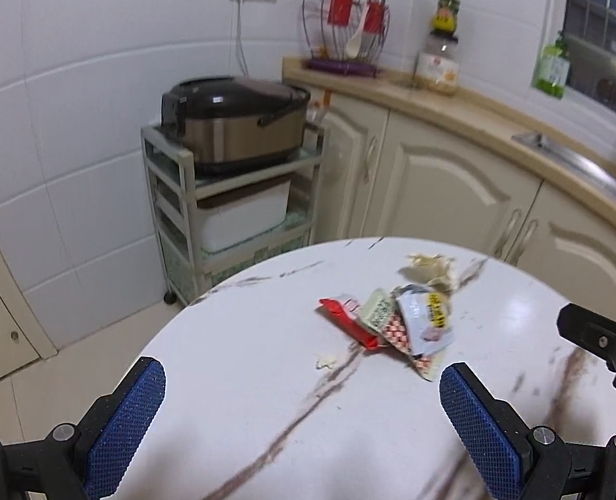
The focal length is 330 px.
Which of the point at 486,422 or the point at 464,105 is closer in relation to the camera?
the point at 486,422

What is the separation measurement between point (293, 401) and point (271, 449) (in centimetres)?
4.5

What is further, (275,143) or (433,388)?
(275,143)

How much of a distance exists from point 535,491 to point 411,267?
37.0cm

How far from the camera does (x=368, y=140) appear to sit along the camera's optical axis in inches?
37.72

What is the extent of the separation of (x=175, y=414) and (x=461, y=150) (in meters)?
0.806

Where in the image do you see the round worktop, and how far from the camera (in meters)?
(247, 376), 0.265 meters

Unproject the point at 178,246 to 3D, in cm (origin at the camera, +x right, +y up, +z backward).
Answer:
(-38.2, 1.5, -97.0)

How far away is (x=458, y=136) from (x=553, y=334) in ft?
1.846

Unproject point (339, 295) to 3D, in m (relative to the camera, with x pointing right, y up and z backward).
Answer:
(0.032, -0.047, -0.356)

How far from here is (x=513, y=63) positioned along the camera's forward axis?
0.983 meters

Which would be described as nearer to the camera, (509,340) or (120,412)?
(120,412)

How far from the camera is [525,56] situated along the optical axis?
0.937 metres

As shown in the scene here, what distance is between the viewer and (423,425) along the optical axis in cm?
24.2

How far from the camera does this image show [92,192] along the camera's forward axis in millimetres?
841

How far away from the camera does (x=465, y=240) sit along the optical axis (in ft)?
2.764

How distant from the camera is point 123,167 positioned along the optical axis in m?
0.879

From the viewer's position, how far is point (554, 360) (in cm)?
30.6
